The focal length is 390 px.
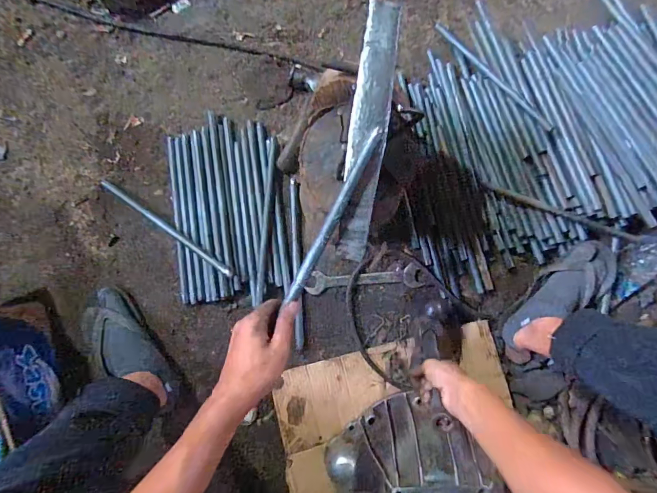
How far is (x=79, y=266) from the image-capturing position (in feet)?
2.525

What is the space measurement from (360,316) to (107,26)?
80.2cm

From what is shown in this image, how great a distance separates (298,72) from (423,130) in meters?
0.278

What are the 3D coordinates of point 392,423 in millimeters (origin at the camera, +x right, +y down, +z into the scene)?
(113, 310, 671)

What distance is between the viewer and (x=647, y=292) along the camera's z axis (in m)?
0.751

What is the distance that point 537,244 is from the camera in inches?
28.95

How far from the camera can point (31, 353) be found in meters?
0.669

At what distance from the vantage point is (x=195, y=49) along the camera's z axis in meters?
0.834

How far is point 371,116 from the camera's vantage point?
17.89 inches

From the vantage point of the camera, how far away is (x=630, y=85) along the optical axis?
691 millimetres

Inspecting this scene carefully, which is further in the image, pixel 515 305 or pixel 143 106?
pixel 143 106

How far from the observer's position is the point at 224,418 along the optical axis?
0.367m

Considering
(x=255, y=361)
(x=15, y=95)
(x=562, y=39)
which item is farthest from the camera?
(x=15, y=95)

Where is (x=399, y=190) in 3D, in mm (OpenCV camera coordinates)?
(145, -113, 773)

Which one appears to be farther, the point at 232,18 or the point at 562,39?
the point at 232,18

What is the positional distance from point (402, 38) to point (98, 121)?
662mm

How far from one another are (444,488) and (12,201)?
93.1 cm

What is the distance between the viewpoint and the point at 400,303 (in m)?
0.770

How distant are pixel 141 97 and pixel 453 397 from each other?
81.0cm

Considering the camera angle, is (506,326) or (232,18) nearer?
(506,326)

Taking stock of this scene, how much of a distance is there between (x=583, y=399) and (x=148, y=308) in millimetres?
850

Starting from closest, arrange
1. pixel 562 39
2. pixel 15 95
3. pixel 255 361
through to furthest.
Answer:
pixel 255 361 → pixel 562 39 → pixel 15 95

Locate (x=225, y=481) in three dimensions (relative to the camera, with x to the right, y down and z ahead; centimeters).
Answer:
(-18.1, 41.8, 69.9)
